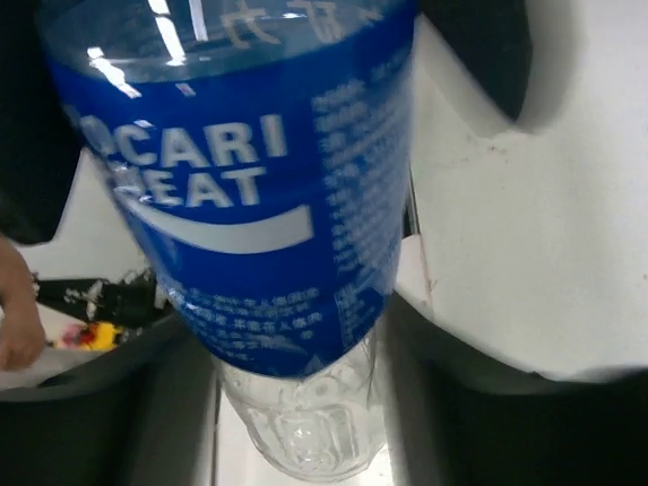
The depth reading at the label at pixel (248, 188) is 66 millimetres.
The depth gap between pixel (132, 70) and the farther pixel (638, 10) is 372 millimetres.
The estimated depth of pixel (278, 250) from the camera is 71 millimetres.
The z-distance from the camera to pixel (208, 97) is 58 millimetres.
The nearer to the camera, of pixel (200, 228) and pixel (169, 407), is pixel (200, 228).
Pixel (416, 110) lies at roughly 623 millimetres from the camera.
